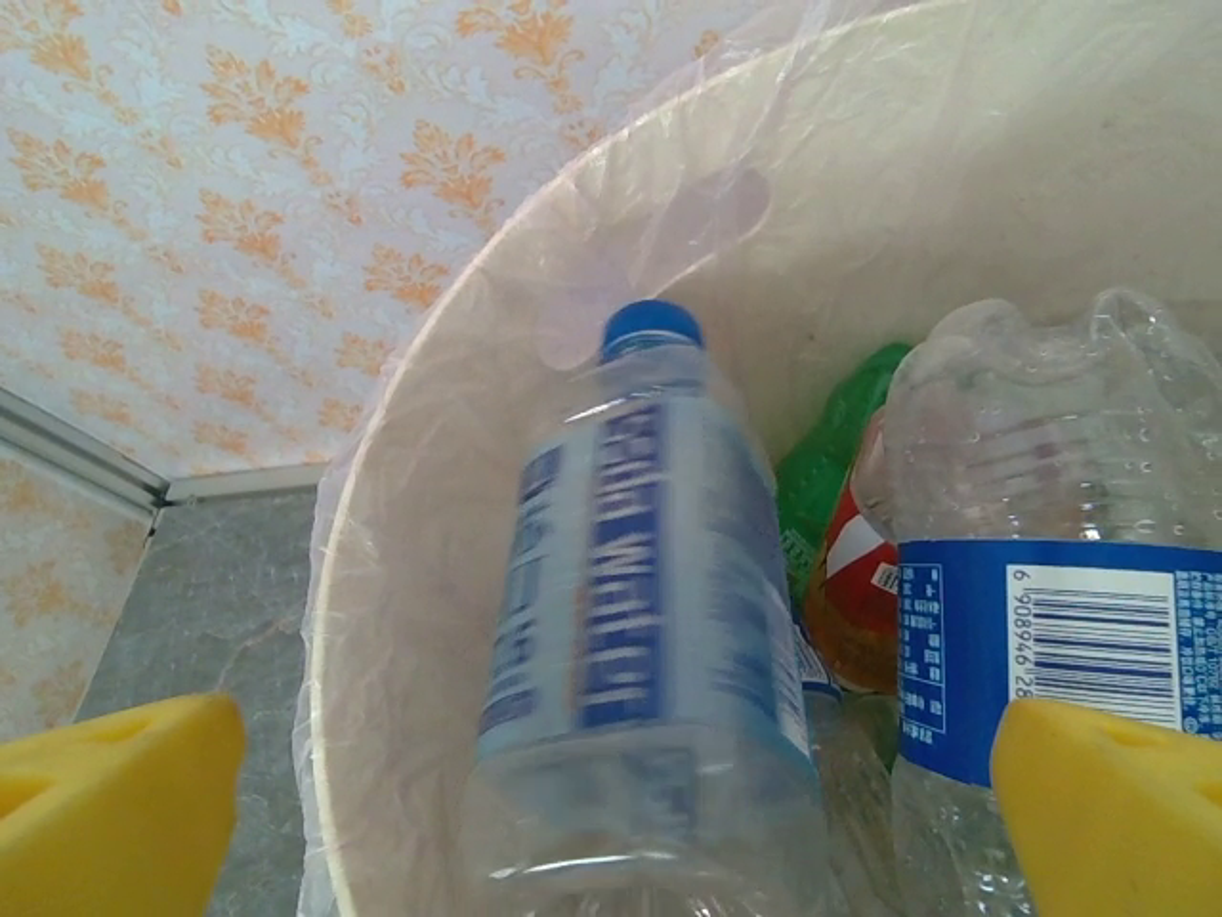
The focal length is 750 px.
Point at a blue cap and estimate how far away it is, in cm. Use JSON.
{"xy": [646, 316], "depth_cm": 23.3}
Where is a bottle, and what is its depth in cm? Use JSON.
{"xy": [1066, 507], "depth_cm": 12.4}
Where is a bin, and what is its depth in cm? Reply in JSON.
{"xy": [909, 163], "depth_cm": 22.1}
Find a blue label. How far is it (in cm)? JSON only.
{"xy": [1096, 625], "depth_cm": 11.6}
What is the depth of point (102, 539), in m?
0.70
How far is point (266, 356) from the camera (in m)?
0.54
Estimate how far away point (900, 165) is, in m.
0.22
